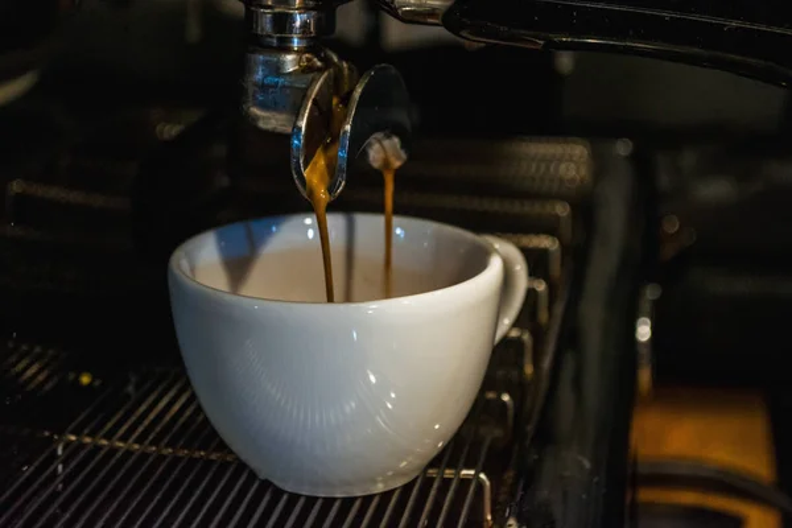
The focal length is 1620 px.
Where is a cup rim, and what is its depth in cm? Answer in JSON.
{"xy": [392, 301], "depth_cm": 40.7}
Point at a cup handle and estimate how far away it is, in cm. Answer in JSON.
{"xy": [510, 284], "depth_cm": 46.6}
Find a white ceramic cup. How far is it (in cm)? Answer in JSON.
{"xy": [341, 351], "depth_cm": 40.5}
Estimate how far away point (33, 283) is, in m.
0.499
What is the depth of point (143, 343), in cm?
52.3
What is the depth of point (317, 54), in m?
0.446
